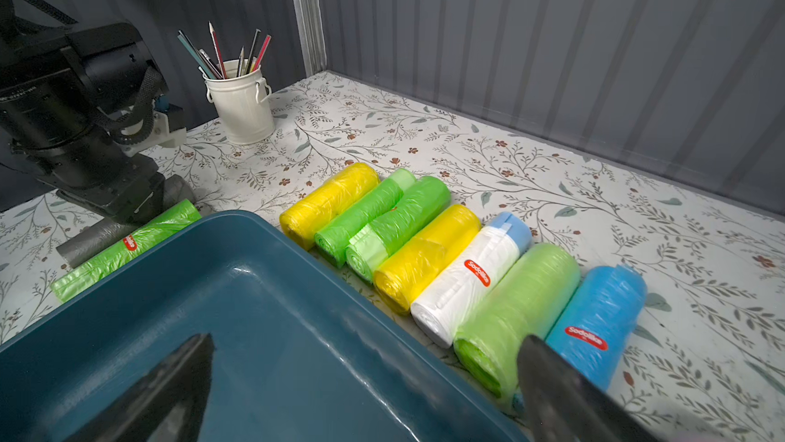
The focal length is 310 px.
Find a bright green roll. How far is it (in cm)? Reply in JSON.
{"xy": [385, 235], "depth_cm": 32.4}
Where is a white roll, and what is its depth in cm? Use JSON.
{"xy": [443, 307], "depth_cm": 26.2}
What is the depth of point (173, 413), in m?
0.078
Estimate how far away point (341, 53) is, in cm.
79.8
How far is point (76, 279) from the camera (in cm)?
29.6
